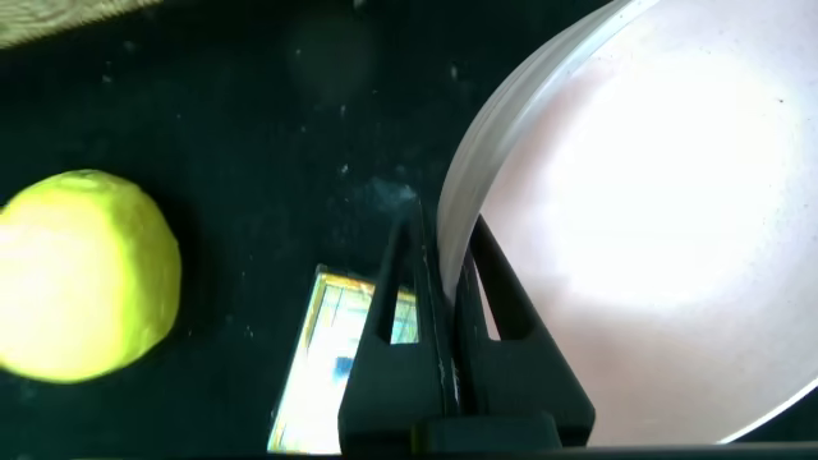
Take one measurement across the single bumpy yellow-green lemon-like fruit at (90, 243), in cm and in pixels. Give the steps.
Physical size ≈ 7.7 cm
Edges: (90, 170), (90, 378)
Apparent size = 378 − 170 = 208 px
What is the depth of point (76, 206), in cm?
14.0
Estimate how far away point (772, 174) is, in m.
0.13
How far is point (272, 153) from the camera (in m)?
0.19
